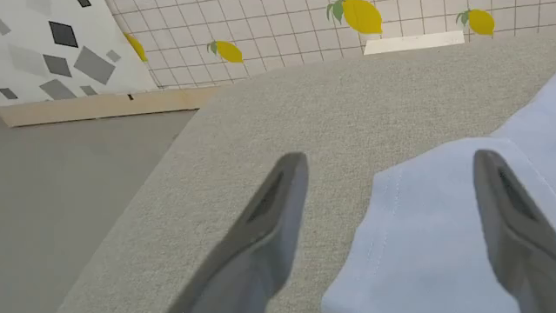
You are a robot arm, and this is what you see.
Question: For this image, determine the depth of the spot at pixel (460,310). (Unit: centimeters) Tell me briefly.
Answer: It's 19.2 cm away.

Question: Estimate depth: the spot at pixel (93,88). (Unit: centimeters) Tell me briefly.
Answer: Depth: 125.5 cm.

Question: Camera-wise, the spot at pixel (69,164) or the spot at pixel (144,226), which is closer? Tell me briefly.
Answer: Going with the spot at pixel (144,226).

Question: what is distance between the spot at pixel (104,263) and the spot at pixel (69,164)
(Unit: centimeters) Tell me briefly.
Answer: They're about 96.7 cm apart.

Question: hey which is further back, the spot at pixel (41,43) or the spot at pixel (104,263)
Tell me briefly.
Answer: That's the spot at pixel (41,43).

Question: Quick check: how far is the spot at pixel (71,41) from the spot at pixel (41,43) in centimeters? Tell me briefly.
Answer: The distance is about 9.0 cm.

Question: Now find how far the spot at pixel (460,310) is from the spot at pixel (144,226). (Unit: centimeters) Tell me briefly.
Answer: About 24.1 cm.

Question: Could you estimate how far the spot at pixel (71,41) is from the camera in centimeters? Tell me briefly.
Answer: Around 116.3 cm.

